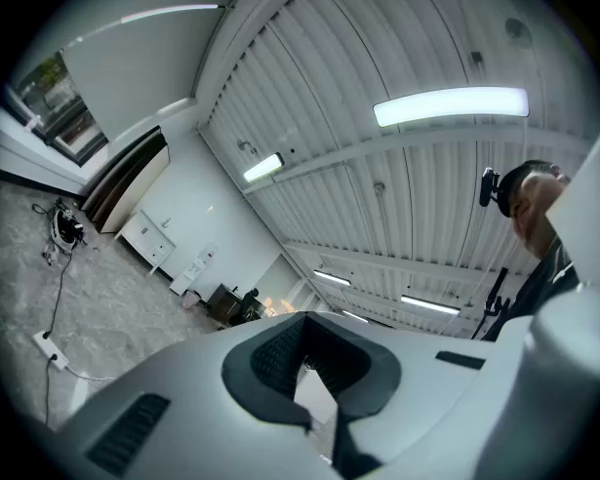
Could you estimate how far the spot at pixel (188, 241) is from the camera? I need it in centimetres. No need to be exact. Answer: Roughly 302 cm from the viewpoint.
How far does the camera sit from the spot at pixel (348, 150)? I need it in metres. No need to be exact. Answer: That's 1.42 m.
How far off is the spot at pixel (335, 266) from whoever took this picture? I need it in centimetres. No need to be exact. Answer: Estimated at 414 cm.
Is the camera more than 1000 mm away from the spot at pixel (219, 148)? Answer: yes
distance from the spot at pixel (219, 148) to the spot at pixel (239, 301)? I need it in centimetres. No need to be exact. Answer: Somewhere around 384 cm.
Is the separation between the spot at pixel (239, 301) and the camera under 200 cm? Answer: no
